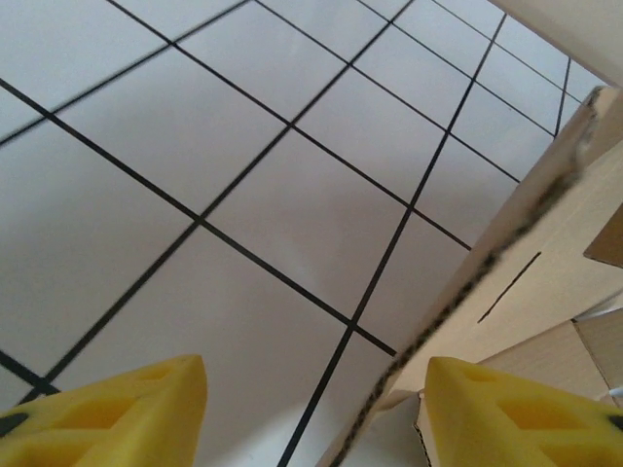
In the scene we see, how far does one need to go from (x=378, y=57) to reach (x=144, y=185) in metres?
0.240

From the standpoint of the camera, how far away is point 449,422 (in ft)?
0.267

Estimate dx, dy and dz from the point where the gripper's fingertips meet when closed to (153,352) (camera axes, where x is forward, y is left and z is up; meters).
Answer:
(0.076, 0.071, -0.018)

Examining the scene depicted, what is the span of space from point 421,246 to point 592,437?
7.74 inches

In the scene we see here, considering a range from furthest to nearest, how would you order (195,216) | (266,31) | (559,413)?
(266,31) → (195,216) → (559,413)

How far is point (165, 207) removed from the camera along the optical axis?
0.670ft

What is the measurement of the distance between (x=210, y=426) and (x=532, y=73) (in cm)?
47.9

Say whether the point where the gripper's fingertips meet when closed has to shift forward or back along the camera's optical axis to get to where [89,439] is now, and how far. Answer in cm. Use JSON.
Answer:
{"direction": "back", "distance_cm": 3.5}

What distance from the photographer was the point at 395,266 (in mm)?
237

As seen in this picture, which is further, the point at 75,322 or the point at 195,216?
the point at 195,216

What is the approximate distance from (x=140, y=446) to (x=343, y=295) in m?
0.161

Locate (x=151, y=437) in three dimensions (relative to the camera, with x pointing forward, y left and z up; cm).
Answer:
(6.5, 2.7, -3.4)

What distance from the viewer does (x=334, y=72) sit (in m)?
0.309

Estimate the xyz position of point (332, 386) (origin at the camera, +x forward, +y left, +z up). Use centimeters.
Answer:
(18.9, -1.1, -7.4)

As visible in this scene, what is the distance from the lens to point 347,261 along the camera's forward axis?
0.743ft

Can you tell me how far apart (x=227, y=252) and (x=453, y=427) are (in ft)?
0.487

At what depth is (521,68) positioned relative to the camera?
16.83 inches

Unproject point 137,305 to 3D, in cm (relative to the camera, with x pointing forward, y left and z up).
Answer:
(17.7, 7.9, -3.2)

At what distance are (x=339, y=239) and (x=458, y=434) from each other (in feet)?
0.526

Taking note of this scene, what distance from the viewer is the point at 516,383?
75mm

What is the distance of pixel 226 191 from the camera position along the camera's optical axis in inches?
8.74

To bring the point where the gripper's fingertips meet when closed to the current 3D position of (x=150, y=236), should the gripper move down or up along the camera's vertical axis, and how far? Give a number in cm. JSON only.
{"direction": "up", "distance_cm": 3.4}

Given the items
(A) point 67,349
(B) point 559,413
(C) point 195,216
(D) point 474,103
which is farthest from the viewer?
(D) point 474,103

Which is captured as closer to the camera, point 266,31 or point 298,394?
point 298,394

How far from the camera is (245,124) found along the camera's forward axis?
252mm

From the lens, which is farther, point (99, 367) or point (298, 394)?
point (298, 394)

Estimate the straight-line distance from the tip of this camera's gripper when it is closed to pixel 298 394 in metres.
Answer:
0.097
